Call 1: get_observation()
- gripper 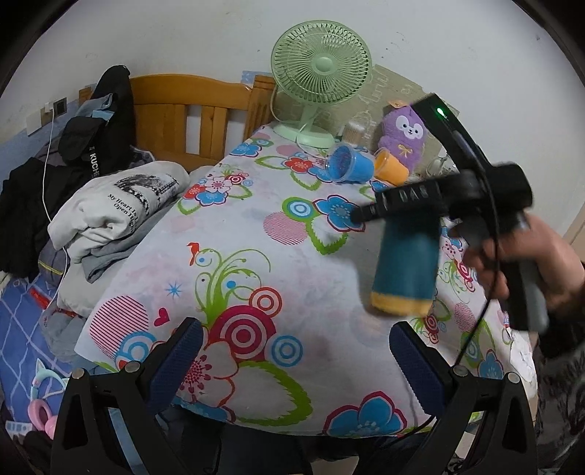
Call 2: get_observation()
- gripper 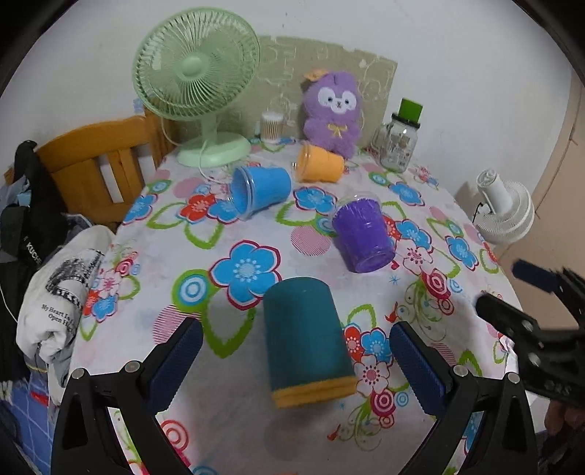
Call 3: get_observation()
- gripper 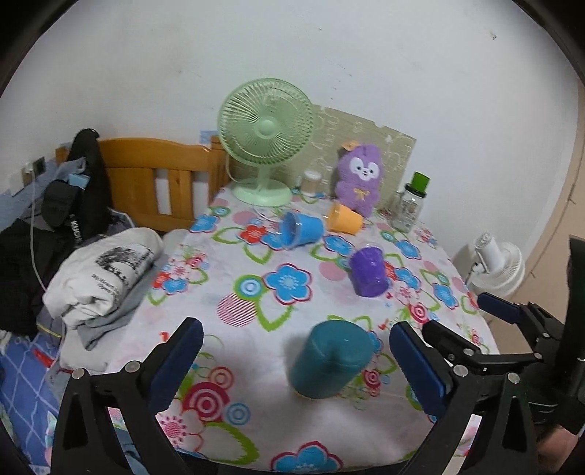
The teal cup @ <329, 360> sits 17 cm from the camera.
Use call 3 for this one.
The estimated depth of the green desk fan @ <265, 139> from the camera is 44 cm.
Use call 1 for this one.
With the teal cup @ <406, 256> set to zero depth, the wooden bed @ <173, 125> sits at 43 cm.
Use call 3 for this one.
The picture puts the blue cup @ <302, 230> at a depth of 43 cm.
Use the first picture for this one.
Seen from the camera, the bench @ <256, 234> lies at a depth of 26 cm.
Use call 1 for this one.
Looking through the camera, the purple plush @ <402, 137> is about 52 cm away.
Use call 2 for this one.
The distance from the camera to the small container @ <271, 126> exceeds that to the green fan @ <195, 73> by 24 cm.
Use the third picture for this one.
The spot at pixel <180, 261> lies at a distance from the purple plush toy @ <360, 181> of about 51 cm.
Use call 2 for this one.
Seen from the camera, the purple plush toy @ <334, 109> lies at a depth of 42 cm.
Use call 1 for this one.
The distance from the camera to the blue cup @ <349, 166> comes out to 36 cm.
